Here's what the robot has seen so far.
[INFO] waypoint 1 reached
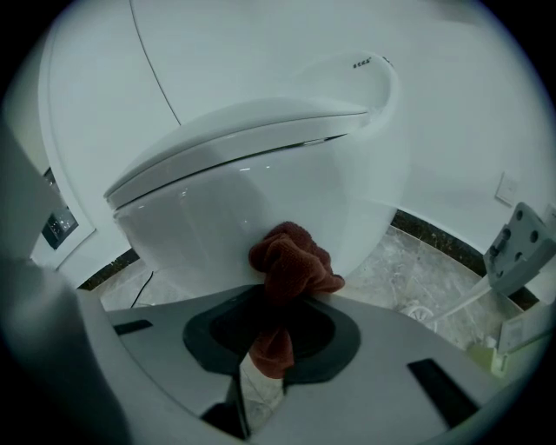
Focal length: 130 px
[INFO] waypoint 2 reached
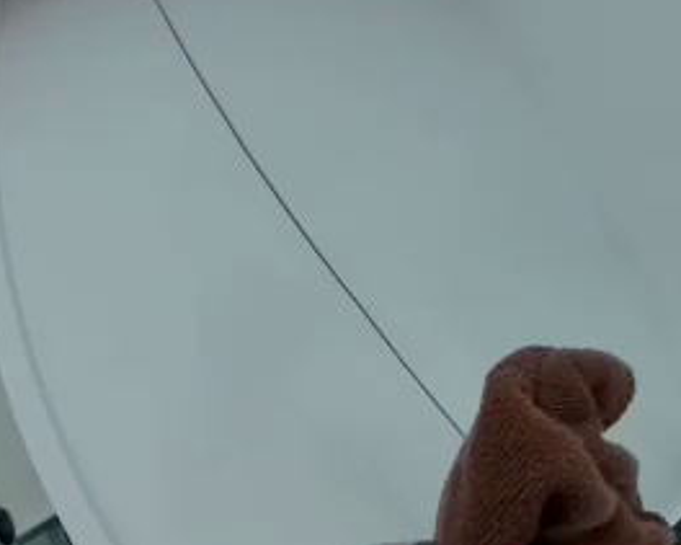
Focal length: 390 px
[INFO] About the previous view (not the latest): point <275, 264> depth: 3 inches.
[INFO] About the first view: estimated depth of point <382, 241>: 19 inches.
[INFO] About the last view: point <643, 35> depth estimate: 25 inches.
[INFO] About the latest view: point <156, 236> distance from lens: 39 inches.
